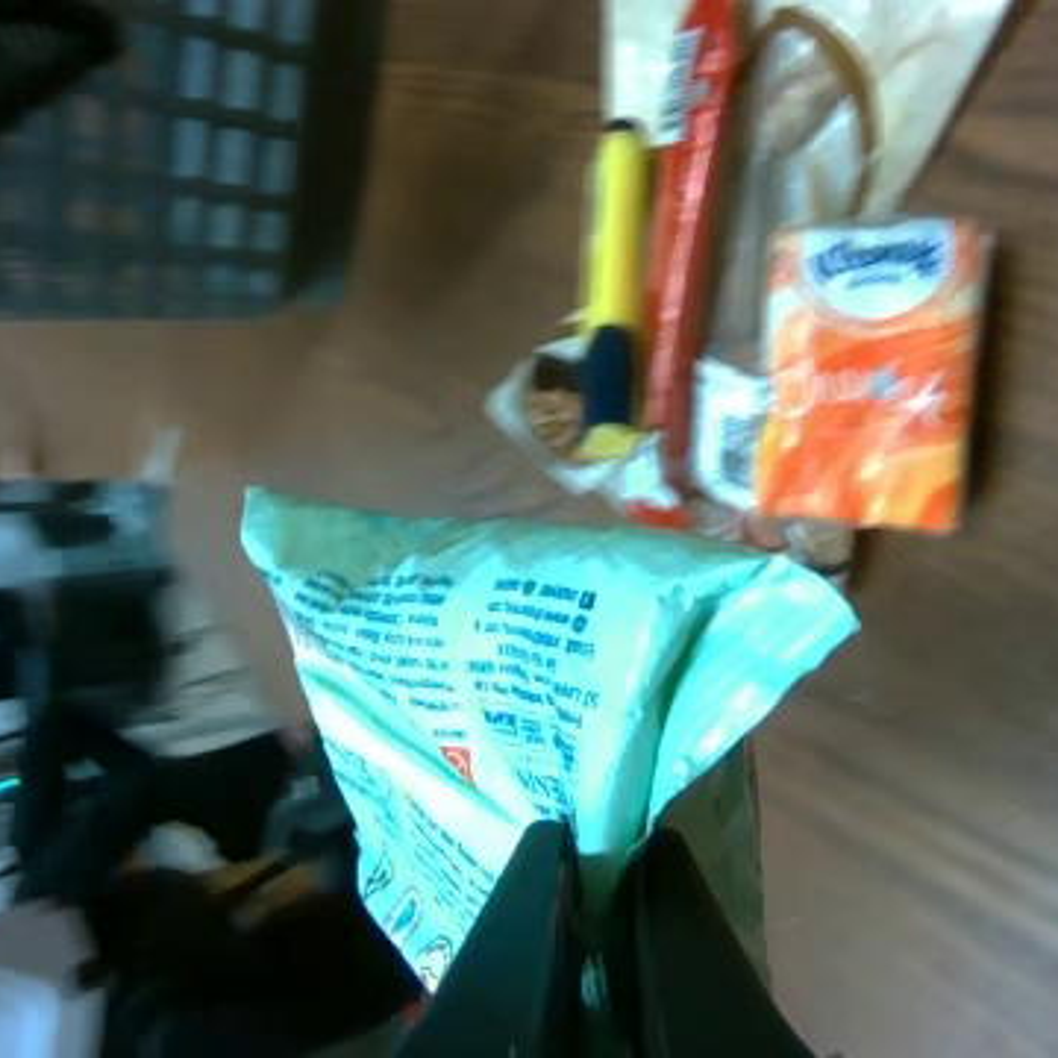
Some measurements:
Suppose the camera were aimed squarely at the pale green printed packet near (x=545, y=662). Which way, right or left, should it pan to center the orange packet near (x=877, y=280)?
Right.
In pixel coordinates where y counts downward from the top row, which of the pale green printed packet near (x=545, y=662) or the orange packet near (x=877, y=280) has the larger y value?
The pale green printed packet.
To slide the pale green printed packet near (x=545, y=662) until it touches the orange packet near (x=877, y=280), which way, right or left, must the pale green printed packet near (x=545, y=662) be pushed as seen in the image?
Right.
